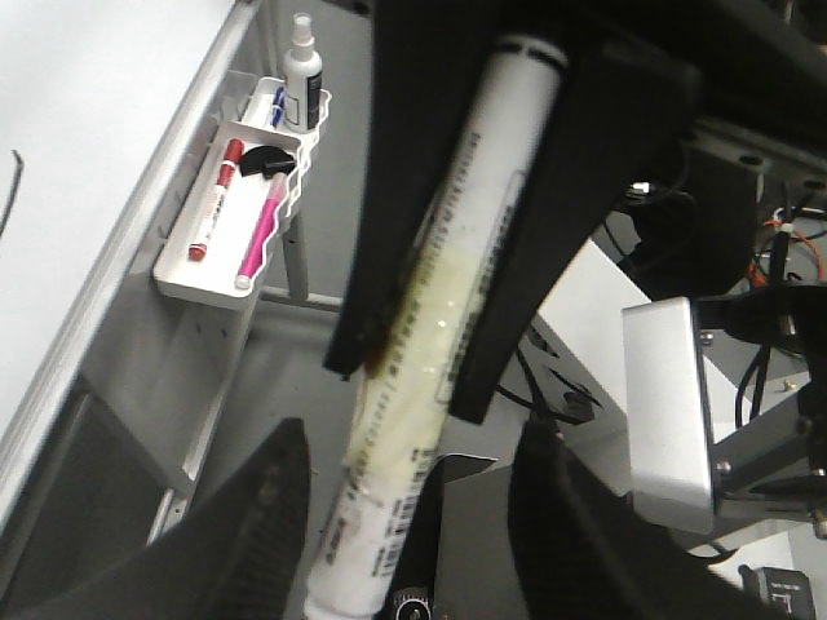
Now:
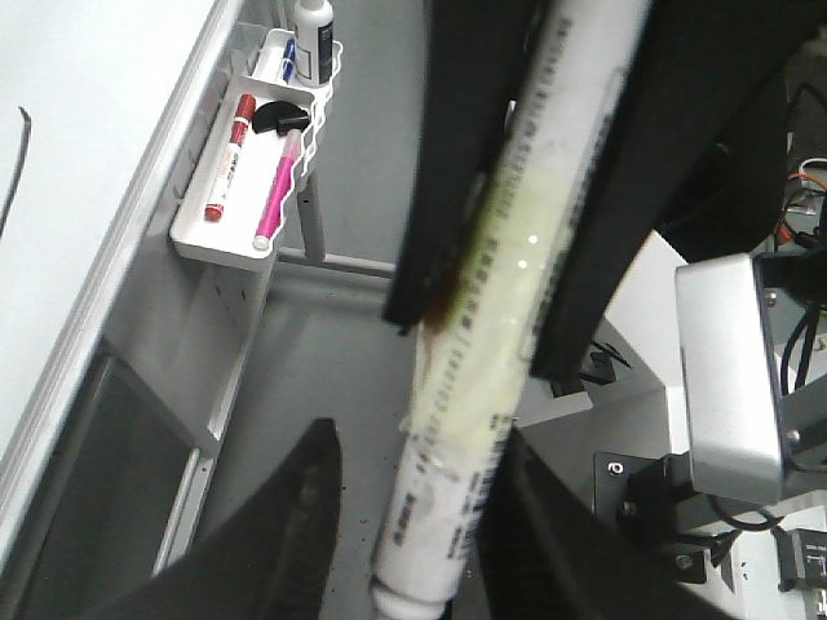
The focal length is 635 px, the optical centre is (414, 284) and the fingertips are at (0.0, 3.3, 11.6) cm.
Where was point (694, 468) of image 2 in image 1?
[635, 498]
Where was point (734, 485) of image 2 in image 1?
[671, 513]
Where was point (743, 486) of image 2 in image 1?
[679, 515]
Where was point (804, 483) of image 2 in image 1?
[739, 512]
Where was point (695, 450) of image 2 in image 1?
[635, 480]
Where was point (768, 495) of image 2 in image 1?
[702, 523]
